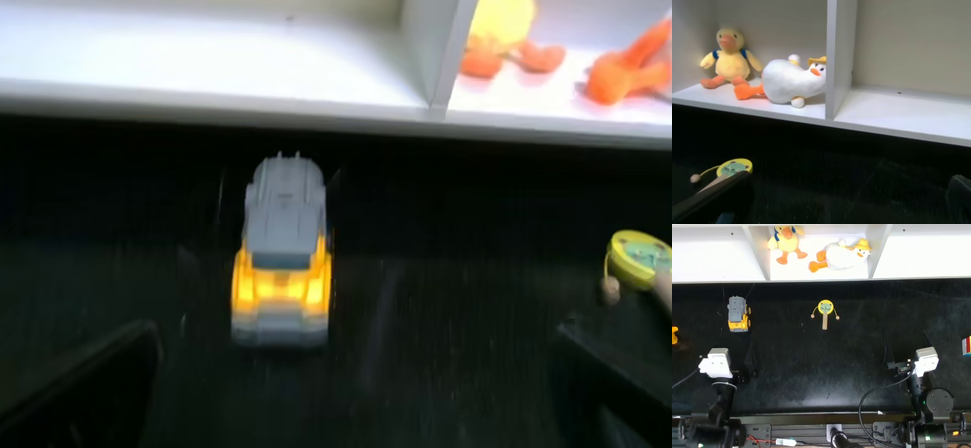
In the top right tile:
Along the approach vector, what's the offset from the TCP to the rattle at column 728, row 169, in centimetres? 16.6 cm
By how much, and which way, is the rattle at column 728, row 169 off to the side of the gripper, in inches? 7.9 in to the left
